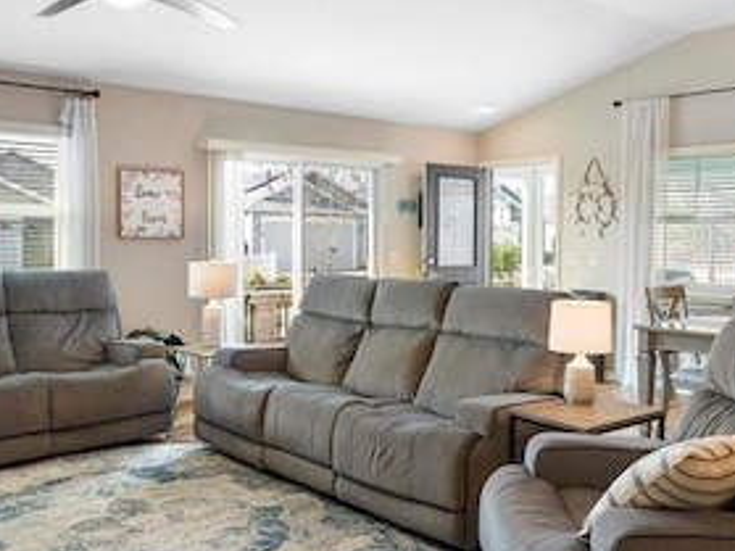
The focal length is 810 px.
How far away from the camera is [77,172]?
5.64 m

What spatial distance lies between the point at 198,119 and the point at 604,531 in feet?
17.0

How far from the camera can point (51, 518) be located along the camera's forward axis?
358cm

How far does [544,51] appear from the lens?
637 cm

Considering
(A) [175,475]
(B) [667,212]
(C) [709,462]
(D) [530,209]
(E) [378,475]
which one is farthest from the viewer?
(D) [530,209]

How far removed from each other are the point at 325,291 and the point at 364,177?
2.97 m

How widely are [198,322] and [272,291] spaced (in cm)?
75

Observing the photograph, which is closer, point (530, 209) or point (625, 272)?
point (625, 272)

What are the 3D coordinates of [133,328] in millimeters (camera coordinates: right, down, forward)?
(-1754, 390, 6026)

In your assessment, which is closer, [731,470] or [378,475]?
[731,470]

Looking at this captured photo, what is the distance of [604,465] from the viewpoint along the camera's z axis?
2.68 meters

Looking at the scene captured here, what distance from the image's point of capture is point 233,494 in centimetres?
392

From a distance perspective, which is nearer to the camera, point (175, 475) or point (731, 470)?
point (731, 470)

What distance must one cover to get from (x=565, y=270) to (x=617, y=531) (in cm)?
577

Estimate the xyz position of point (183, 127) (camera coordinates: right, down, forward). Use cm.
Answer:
(-145, -116, 629)

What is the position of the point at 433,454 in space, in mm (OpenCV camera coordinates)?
(259, 706, 3221)

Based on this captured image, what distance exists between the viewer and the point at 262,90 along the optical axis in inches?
255

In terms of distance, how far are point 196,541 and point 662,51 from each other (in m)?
5.44

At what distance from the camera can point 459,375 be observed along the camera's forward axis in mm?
3816

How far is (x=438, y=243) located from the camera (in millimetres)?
7774

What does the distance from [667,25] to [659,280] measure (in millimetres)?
2029

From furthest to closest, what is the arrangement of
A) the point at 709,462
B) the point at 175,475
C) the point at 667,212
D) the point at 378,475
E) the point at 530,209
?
the point at 530,209 → the point at 667,212 → the point at 175,475 → the point at 378,475 → the point at 709,462

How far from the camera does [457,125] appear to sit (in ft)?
26.3
